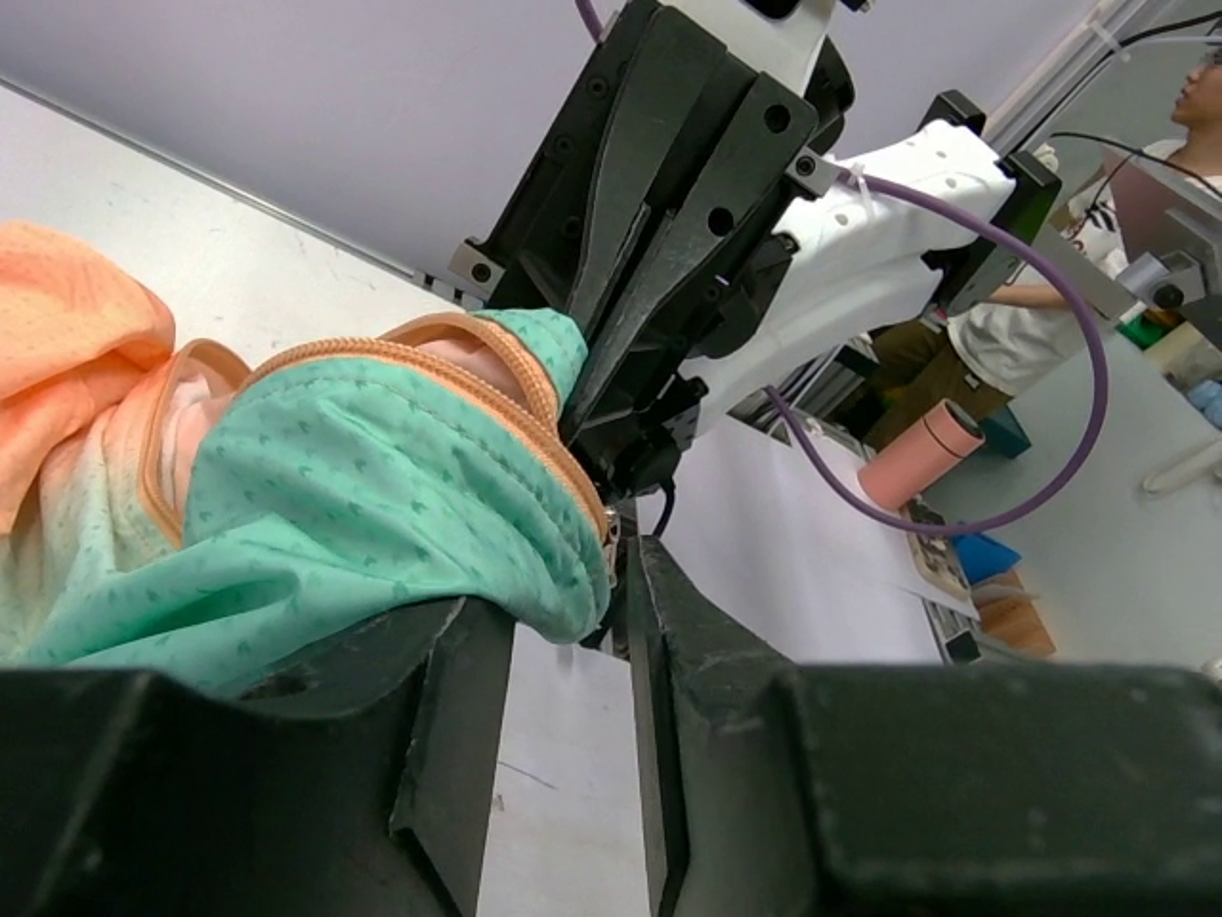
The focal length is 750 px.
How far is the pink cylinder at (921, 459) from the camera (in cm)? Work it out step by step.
Real span ≈ 6.3 cm
Endpoints: (902, 436), (937, 478)
Span in pixels = √((937 − 902)² + (478 − 436)²) = 55 px
Distance from the camera = focal length × real span ÷ span in pixels = 750 × 6.3 ÷ 55 = 85.9 cm
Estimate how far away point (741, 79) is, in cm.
19.8
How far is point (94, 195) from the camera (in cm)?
50.8
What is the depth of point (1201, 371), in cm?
210.9
